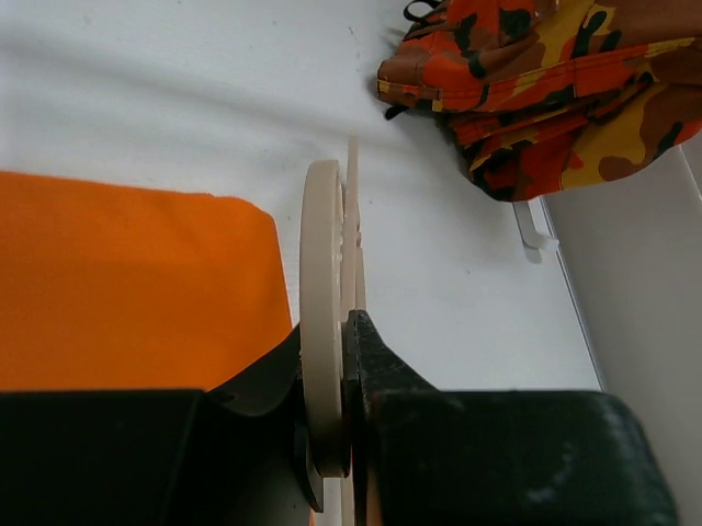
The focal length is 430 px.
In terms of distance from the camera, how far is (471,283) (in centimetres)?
42.4

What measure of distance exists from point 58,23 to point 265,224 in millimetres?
190

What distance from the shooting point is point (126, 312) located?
21.9 centimetres

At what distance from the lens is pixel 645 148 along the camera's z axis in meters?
0.357

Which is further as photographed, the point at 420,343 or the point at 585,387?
the point at 585,387

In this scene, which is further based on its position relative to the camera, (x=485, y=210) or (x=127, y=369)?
(x=485, y=210)

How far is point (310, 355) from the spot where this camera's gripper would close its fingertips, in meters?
0.068

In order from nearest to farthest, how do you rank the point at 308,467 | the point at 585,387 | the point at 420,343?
the point at 308,467 < the point at 420,343 < the point at 585,387

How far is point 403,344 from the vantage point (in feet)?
1.147

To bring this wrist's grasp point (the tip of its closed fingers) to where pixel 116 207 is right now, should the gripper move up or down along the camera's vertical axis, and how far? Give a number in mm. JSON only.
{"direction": "up", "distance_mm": 49}

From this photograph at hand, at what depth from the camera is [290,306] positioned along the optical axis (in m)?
0.306

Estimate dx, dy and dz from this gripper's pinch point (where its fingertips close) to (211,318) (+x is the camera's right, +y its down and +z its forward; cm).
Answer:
(-7.5, 1.1, 9.2)

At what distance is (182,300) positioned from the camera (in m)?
0.236

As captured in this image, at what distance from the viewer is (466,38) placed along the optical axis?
42.5cm

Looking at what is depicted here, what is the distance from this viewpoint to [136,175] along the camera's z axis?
274mm

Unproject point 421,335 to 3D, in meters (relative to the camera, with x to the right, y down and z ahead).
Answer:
(0.058, 0.057, 0.365)

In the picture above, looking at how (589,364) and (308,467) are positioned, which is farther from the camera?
(589,364)

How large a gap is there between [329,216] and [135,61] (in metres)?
0.293

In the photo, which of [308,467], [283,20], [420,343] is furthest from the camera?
[283,20]

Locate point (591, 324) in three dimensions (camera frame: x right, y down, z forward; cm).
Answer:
(31.2, 7.3, 55.8)

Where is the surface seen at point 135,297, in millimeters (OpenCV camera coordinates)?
(-114, 15, 223)

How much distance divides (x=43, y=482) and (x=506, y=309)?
0.450 m

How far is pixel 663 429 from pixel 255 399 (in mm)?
589

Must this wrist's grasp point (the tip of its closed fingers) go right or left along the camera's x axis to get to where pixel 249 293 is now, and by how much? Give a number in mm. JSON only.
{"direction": "left", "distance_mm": 57}

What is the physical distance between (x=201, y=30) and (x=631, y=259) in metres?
0.532

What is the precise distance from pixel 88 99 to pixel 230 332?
0.180 metres

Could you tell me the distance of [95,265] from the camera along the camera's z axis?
21.6cm
